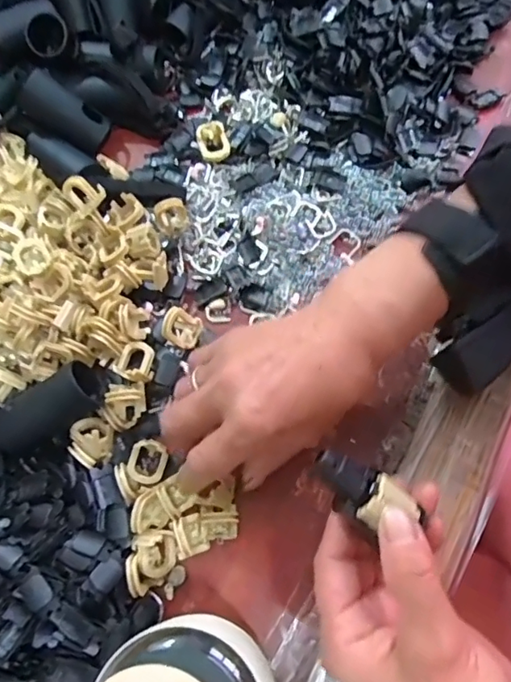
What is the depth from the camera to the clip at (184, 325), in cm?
34.6
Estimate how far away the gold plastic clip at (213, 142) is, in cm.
39.4
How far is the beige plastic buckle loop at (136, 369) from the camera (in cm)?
33.6
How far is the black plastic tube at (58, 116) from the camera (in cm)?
39.4
